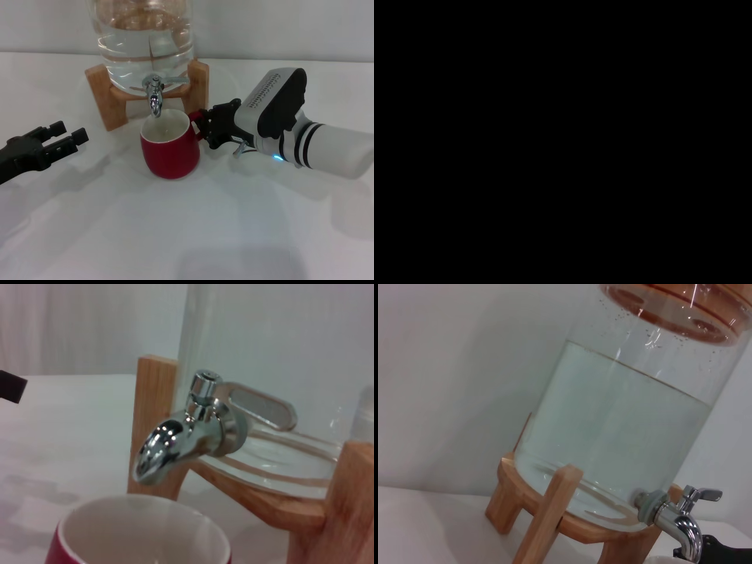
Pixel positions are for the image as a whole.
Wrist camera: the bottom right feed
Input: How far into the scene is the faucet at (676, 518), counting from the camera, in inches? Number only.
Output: 10.8
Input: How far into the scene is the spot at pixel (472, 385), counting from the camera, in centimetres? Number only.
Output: 39.3
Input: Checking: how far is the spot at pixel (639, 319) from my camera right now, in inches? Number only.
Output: 10.0
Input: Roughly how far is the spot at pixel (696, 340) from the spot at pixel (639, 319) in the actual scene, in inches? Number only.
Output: 1.7
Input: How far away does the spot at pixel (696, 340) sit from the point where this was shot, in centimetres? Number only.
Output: 25.5
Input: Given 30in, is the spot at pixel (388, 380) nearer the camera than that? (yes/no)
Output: Yes
